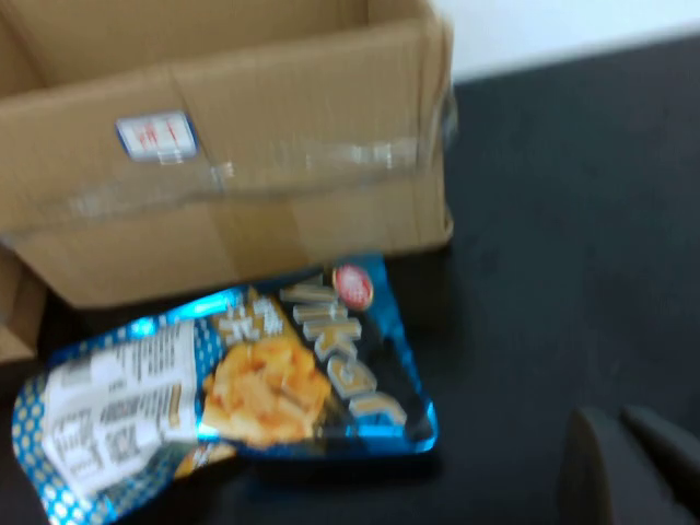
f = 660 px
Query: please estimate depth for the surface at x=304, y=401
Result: Close to 14.7 in.
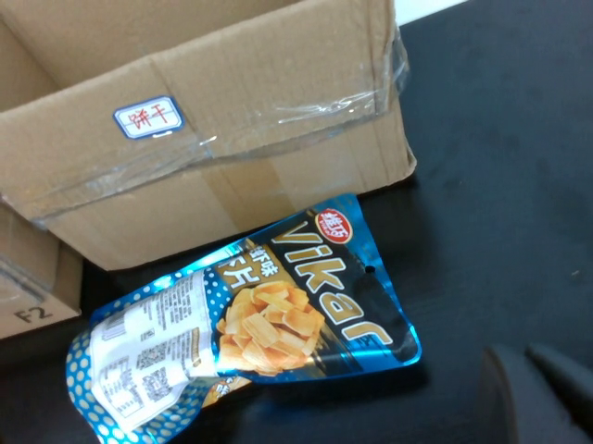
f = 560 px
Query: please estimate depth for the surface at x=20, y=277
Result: Close to 15.9 in.
